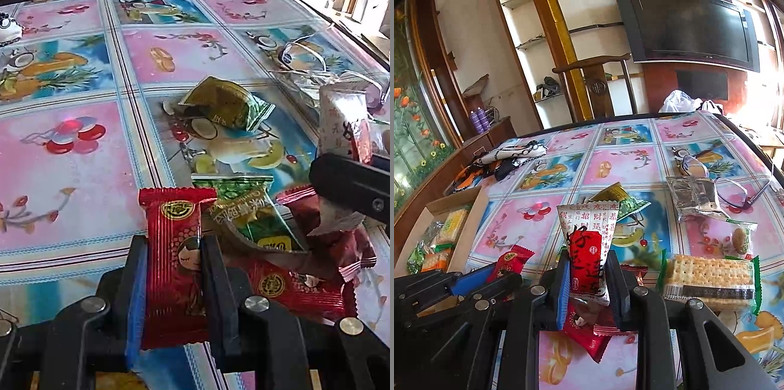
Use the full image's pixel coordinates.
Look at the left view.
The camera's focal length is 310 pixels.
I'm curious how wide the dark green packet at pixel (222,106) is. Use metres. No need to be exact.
Best guess: 0.04 metres.
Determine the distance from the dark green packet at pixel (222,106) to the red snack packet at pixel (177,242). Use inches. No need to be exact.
Just about 6 inches.
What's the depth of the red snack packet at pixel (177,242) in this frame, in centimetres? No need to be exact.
Estimated at 11 centimetres.
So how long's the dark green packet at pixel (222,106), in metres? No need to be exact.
0.06 metres, roughly.
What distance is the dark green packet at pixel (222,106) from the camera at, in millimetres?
Its depth is about 242 millimetres.
